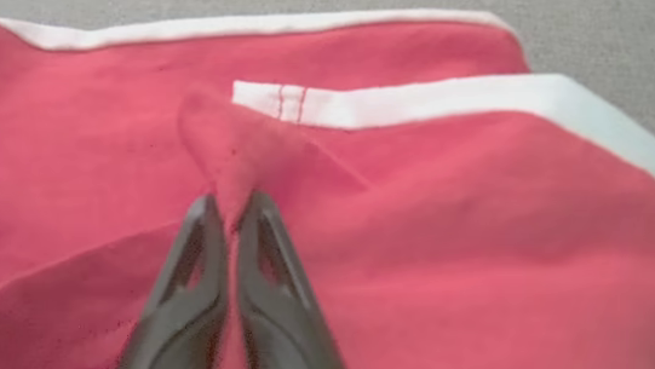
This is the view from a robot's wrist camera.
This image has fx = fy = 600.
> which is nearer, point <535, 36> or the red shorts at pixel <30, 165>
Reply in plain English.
I'd say the red shorts at pixel <30, 165>.
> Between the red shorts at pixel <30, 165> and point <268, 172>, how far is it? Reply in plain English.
It's about 0.060 metres.
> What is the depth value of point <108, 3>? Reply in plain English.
The camera is 0.271 metres from point <108, 3>.
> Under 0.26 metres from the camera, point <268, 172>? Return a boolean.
true
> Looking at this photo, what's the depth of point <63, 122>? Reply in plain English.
I'd estimate 0.141 metres.
